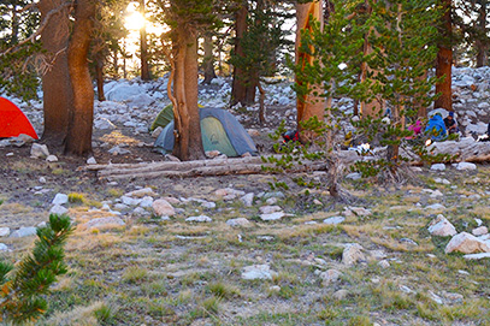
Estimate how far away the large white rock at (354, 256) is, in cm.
545.7
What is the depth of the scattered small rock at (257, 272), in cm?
490.2
